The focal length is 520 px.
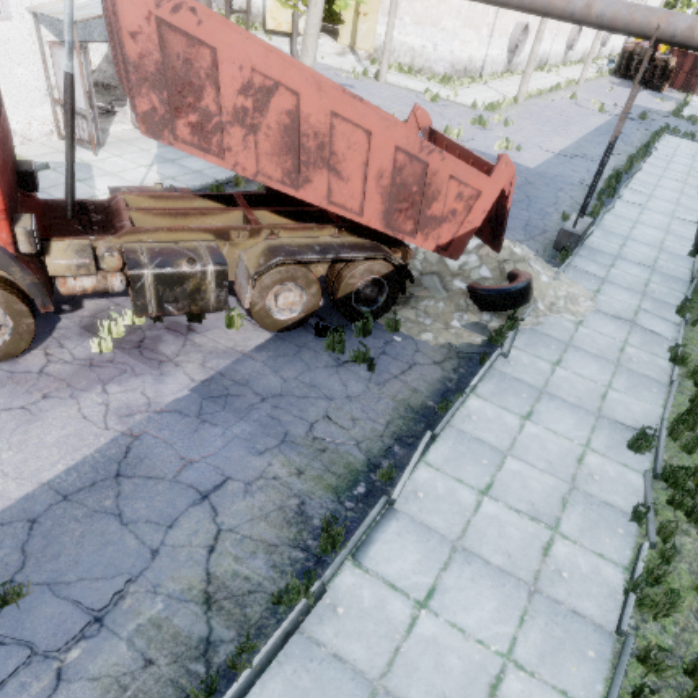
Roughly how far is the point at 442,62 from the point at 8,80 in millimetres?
28186

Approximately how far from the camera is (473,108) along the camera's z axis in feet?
97.8

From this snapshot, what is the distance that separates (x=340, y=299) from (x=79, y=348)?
429cm

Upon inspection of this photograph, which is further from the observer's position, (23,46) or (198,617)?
(23,46)

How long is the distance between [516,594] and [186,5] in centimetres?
748

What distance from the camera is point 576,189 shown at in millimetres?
19994

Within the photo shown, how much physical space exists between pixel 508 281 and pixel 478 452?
195 inches

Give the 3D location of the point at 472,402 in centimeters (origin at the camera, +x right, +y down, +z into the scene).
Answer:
(205, 92, 857)

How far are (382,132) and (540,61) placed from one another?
4954cm

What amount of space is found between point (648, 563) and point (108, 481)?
671cm

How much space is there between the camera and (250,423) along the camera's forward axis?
744cm

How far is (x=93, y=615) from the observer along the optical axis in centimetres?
491

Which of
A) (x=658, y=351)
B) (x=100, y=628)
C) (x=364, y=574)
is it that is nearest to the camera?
(x=100, y=628)

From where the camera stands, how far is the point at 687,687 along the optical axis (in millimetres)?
5049

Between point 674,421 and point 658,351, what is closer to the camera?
point 674,421

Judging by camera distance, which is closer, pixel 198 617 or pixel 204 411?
pixel 198 617

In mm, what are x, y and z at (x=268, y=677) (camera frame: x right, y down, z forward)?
(-765, 3125, 4624)

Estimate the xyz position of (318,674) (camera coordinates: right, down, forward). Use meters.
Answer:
(-0.29, 3.15, 4.71)

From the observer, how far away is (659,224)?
59.6ft

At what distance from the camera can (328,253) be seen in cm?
888

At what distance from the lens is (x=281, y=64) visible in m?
6.85

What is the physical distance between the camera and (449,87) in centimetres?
3328

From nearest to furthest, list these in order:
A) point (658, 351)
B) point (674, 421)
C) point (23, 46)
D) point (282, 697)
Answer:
point (282, 697)
point (674, 421)
point (658, 351)
point (23, 46)
